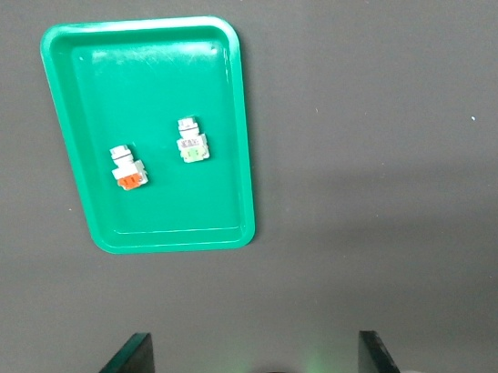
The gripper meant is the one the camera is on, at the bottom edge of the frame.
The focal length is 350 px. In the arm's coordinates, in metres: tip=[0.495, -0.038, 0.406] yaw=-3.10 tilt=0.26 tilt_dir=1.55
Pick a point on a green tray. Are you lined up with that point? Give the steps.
Green tray: at (231, 136)
Where the gripper would land: (276, 172)
Gap right in the image ≈ -0.067 m
Gap up in the image ≈ 0.056 m
Image right, in the arm's axes = (cos(yaw), sin(yaw)) = (cos(-3.10), sin(-3.10)) = (-0.999, -0.042)
Image up, in the arm's axes = (-sin(yaw), cos(yaw)) = (0.042, -0.999)
Move = gap right × image right + gap up × image up = -0.067 × (-0.999, -0.042) + 0.056 × (0.042, -0.999) = (0.069, -0.053) m
Target = tip + move = (0.495, -0.038) + (0.069, -0.053) = (0.564, -0.091) m
Length of the move = √(0.069² + (-0.053)²) = 0.087 m
Lined up (within 0.02 m)? 0.087 ≥ 0.02, so no
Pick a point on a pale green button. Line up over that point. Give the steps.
Pale green button: at (193, 140)
Where the gripper would land: (276, 172)
Gap right in the image ≈ -0.118 m
Gap up in the image ≈ 0.055 m
Image right, in the arm's axes = (cos(yaw), sin(yaw)) = (cos(-3.10), sin(-3.10)) = (-0.999, -0.042)
Image up, in the arm's axes = (-sin(yaw), cos(yaw)) = (0.042, -0.999)
Move = gap right × image right + gap up × image up = -0.118 × (-0.999, -0.042) + 0.055 × (0.042, -0.999) = (0.120, -0.050) m
Target = tip + move = (0.495, -0.038) + (0.120, -0.050) = (0.615, -0.088) m
Length of the move = √(0.120² + (-0.050)²) = 0.130 m
Lined up already (within 0.02 m)? 0.130 ≥ 0.02, so no
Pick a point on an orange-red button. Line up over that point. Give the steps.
Orange-red button: at (126, 169)
Where the gripper would land: (276, 172)
Gap right in the image ≈ -0.222 m
Gap up in the image ≈ 0.014 m
Image right, in the arm's axes = (cos(yaw), sin(yaw)) = (cos(-3.10), sin(-3.10)) = (-0.999, -0.042)
Image up, in the arm's axes = (-sin(yaw), cos(yaw)) = (0.042, -0.999)
Move = gap right × image right + gap up × image up = -0.222 × (-0.999, -0.042) + 0.014 × (0.042, -0.999) = (0.222, -0.005) m
Target = tip + move = (0.495, -0.038) + (0.222, -0.005) = (0.717, -0.043) m
Length of the move = √(0.222² + (-0.005)²) = 0.222 m
Lined up already (within 0.02 m)? 0.222 ≥ 0.02, so no
